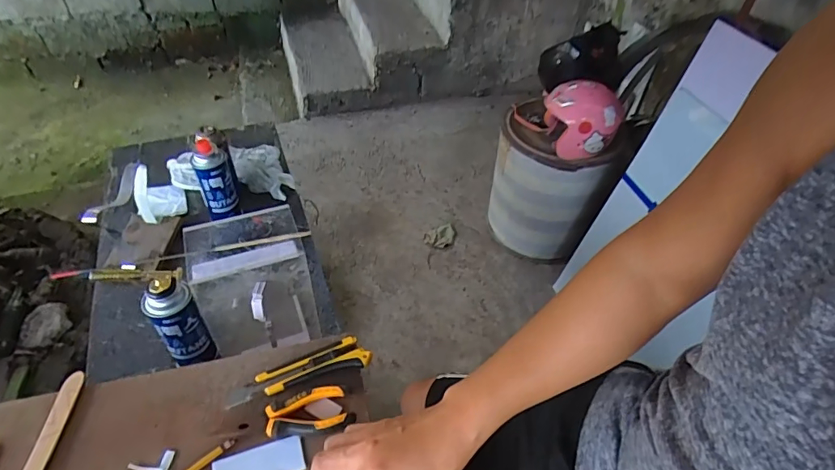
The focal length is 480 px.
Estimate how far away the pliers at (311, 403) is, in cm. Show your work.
Opposite edges: (265, 432), (355, 415)
True size across the view ~ 10.3 cm
Size in pixels = sqrt((355 - 265)**2 + (432 - 415)**2) = 92 px
Depth = focal length * true size / size in pixels = 480 * 10.3 / 92 = 53.7 cm
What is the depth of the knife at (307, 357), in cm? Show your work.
Opposite edges: (254, 381), (356, 337)
True size across the view ~ 13.5 cm
Size in pixels = sqrt((356 - 254)**2 + (381 - 337)**2) = 111 px
Depth = focal length * true size / size in pixels = 480 * 13.5 / 111 = 58.4 cm
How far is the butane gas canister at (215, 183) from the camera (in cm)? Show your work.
Opposite edges: (201, 136), (228, 217)
True size across the view ~ 17.4 cm
Size in pixels = sqrt((228 - 201)**2 + (217 - 136)**2) = 85 px
Depth = focal length * true size / size in pixels = 480 * 17.4 / 85 = 98.3 cm
